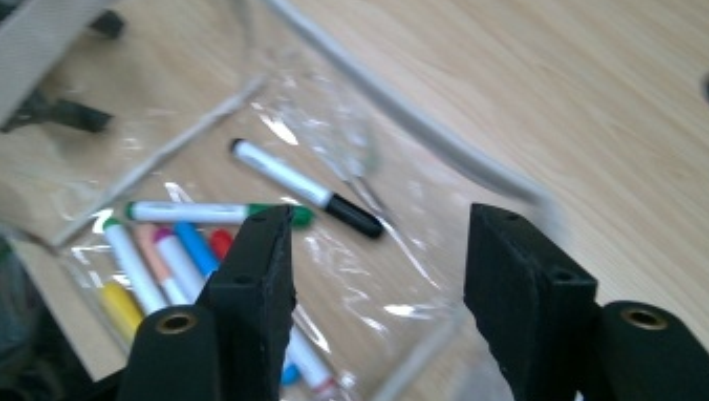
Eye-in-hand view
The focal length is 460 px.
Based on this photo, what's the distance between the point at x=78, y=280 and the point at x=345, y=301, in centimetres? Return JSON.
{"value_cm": 18.9}
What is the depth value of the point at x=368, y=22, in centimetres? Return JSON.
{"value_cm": 40.9}
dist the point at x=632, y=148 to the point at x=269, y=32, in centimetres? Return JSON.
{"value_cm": 31.6}
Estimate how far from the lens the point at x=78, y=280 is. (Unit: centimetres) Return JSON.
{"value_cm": 31.4}
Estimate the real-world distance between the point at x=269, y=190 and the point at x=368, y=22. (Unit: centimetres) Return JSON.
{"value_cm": 18.2}
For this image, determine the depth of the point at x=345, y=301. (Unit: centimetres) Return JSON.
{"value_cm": 31.3}
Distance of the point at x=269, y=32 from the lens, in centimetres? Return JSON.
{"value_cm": 40.2}
